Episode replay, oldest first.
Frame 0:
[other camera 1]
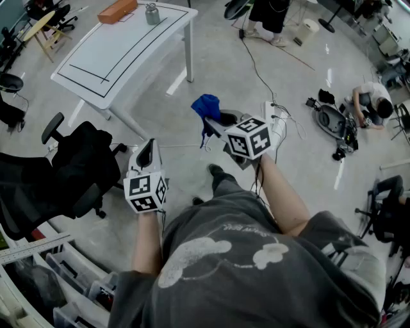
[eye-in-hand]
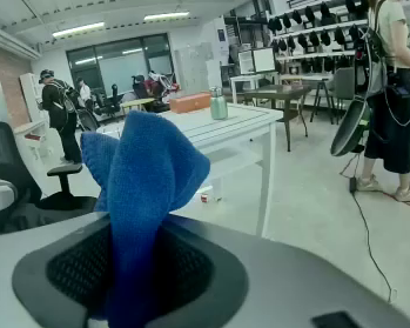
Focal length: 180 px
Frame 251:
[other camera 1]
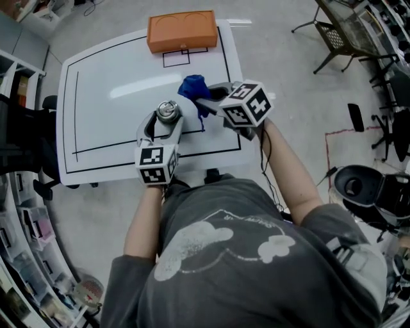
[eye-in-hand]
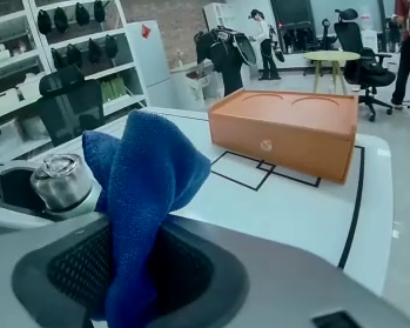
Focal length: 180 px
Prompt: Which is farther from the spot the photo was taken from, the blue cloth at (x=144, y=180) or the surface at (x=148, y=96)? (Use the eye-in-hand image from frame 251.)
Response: The surface at (x=148, y=96)

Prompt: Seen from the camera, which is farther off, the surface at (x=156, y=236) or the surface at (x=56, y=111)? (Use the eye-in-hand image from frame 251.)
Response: The surface at (x=56, y=111)

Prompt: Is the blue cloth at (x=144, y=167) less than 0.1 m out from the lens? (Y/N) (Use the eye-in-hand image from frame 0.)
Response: Y

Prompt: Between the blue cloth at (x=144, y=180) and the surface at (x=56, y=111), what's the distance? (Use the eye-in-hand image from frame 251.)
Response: 1.30 m

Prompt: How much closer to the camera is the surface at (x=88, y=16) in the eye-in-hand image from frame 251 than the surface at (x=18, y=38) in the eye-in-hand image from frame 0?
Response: 0.71 m

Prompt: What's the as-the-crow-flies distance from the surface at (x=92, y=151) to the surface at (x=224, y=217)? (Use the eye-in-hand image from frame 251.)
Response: 0.19 m

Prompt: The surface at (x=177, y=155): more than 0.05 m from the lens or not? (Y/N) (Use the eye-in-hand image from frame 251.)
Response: Y

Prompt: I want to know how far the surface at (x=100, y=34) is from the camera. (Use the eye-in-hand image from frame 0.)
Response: 3.34 m

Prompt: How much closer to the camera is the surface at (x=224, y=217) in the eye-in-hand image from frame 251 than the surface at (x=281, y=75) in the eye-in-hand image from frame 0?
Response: 3.24 m

